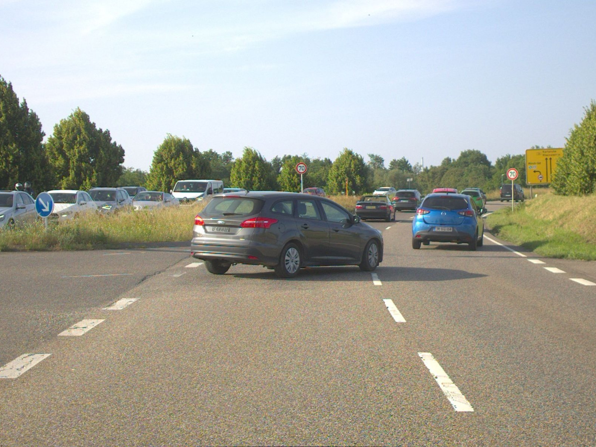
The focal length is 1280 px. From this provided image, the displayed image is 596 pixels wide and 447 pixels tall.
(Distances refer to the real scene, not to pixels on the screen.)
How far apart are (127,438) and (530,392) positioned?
11.7ft

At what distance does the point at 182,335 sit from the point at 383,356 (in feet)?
8.38

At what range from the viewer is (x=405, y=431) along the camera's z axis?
824 cm

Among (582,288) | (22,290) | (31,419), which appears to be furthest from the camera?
(582,288)

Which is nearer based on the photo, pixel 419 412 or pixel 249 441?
pixel 249 441

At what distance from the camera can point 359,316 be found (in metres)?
15.6

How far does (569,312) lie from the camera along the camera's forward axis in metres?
16.5

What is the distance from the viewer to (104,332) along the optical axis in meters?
13.6

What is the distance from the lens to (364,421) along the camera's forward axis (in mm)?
8620

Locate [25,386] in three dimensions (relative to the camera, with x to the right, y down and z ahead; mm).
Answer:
(-2118, 1258, 9898)

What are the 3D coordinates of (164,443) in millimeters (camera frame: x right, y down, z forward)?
(-823, 1344, 7854)

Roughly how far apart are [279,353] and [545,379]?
2.70 meters

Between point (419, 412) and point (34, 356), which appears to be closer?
point (419, 412)

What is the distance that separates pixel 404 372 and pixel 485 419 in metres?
2.12

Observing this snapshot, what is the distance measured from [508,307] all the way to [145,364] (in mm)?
7277

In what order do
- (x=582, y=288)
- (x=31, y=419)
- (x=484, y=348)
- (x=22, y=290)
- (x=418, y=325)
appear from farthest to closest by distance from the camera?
(x=582, y=288) → (x=22, y=290) → (x=418, y=325) → (x=484, y=348) → (x=31, y=419)

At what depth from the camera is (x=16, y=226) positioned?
97.7 ft

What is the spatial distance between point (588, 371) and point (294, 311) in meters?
5.67

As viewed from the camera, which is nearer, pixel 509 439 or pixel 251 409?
pixel 509 439

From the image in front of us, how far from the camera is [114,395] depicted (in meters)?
9.42

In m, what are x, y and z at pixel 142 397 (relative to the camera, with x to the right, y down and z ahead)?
(-1.16, 1.29, 9.56)

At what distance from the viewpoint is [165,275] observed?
890 inches

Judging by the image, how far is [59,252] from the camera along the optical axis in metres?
29.2
